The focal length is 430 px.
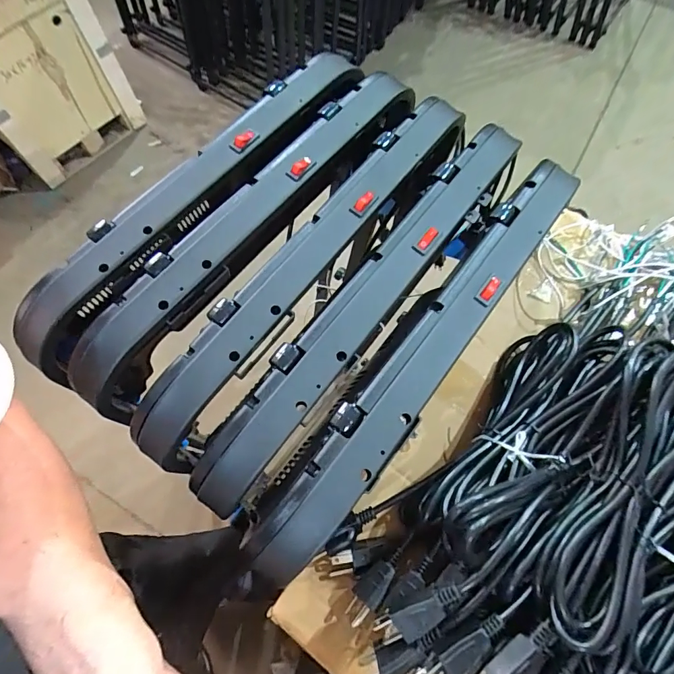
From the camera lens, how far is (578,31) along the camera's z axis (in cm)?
183.0

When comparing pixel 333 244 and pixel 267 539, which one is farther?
pixel 333 244

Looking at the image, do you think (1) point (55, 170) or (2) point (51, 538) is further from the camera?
(1) point (55, 170)

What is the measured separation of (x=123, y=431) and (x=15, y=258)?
1.076 m

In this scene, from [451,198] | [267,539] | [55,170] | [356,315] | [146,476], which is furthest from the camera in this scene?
[55,170]

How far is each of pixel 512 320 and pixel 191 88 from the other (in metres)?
2.156

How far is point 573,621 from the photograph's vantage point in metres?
0.285

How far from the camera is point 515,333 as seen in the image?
1.538 feet

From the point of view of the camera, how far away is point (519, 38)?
1.901 metres

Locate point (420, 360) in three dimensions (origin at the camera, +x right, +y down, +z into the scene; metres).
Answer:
(0.066, 0.019, 0.339)

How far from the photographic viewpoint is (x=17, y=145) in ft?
5.402

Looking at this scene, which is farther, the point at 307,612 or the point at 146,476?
the point at 146,476

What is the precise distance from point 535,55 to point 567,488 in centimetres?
215.5

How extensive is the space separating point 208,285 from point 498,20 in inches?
86.25

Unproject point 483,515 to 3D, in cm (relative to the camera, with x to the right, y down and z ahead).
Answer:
(9.8, 12.0, 29.1)

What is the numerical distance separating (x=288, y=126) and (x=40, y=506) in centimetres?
40.1

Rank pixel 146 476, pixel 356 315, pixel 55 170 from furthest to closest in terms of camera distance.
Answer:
1. pixel 55 170
2. pixel 146 476
3. pixel 356 315

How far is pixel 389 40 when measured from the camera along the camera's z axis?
176.3 cm

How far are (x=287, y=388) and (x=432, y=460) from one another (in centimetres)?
17.5

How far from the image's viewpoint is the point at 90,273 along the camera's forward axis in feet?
1.231

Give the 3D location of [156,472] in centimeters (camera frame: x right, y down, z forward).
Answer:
(-52.5, 39.6, 126.3)

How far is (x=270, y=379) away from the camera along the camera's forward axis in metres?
0.333

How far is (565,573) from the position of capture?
30.1 cm
